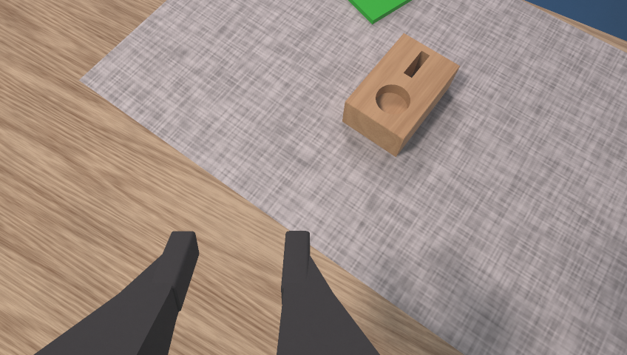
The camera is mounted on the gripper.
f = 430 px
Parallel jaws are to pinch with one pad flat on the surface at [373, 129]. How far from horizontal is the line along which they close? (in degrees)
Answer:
Around 0°
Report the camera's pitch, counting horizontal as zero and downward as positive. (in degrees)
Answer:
Around 68°
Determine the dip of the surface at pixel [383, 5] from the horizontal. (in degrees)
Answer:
Around 0°
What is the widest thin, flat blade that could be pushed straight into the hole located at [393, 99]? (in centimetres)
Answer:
Around 3.1 centimeters
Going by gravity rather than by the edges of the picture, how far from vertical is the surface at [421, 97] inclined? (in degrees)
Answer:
Around 90°
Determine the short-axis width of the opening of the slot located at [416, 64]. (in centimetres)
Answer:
Around 0.9 centimeters
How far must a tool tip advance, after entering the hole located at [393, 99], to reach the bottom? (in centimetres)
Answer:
Around 1.3 centimeters
